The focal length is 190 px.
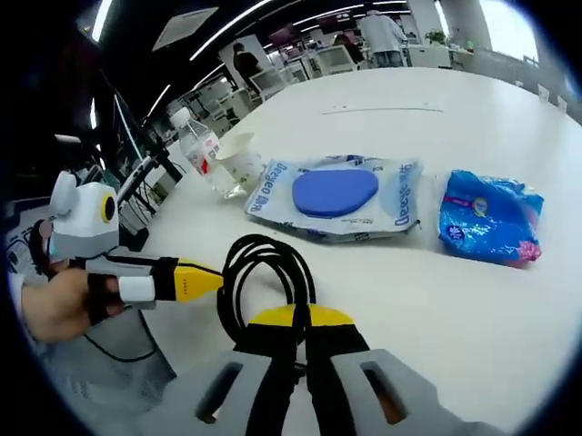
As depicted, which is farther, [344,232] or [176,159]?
[176,159]

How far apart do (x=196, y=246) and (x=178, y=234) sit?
0.095 metres

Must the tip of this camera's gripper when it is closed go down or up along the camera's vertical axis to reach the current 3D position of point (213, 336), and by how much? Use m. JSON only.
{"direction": "down", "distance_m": 0.072}

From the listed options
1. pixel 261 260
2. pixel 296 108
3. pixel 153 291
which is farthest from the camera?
pixel 296 108

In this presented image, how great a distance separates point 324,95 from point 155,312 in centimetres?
71.1

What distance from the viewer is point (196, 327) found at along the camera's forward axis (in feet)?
0.603

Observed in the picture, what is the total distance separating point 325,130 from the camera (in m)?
0.351

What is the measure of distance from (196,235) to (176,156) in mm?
1892

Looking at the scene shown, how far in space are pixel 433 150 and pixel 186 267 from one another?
0.324 m

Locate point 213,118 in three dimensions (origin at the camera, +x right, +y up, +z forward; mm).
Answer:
(-2195, 2643, 4039)

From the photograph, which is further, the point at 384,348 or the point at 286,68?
the point at 286,68

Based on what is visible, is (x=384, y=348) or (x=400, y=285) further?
(x=400, y=285)

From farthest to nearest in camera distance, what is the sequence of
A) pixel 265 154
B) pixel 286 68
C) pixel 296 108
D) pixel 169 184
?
pixel 286 68 → pixel 169 184 → pixel 296 108 → pixel 265 154

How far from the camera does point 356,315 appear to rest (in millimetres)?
136

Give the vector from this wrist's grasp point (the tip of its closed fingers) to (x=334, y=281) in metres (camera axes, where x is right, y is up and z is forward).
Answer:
(0.020, 0.002, 0.036)

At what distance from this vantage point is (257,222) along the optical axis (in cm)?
25.4

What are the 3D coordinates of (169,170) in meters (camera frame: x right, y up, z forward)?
(-0.501, 0.200, 0.601)

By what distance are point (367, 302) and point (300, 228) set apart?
0.330 feet

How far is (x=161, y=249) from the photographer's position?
1.102 ft

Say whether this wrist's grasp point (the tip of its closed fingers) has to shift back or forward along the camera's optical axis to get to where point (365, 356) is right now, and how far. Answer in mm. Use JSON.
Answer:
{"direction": "back", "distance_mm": 73}

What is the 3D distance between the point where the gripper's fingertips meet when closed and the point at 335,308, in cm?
3.2

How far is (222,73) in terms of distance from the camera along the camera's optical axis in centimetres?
398.2

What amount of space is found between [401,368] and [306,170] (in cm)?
25.9

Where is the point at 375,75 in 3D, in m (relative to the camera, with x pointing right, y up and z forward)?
(0.297, 0.572, 0.546)

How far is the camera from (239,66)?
2.100 meters

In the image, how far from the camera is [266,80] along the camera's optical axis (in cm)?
214.6

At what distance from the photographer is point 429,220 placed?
0.517ft
